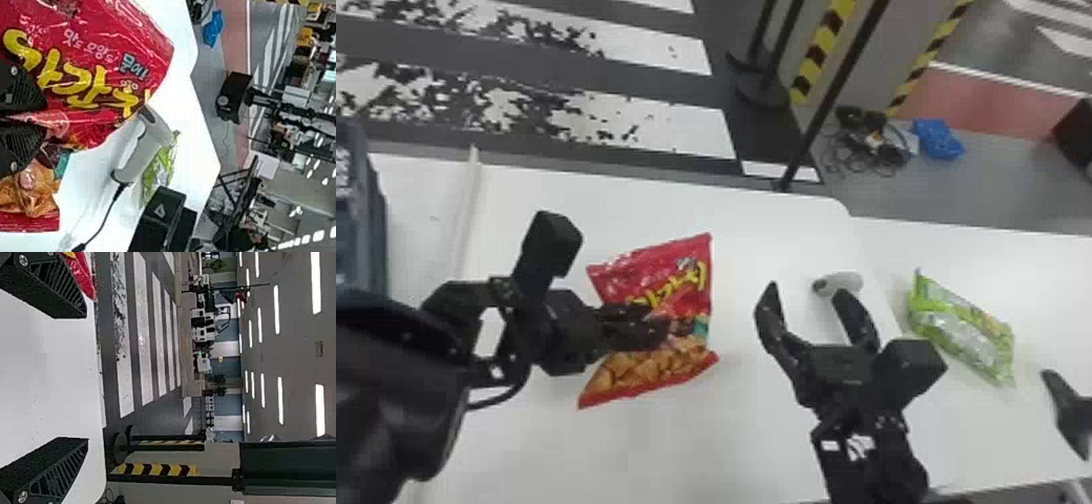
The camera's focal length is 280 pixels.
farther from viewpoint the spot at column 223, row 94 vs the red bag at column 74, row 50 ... The spot at column 223, row 94
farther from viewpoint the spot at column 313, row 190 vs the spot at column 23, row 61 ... The spot at column 313, row 190
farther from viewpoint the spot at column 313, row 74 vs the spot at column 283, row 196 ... The spot at column 313, row 74
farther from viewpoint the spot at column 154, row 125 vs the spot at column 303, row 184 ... The spot at column 303, row 184
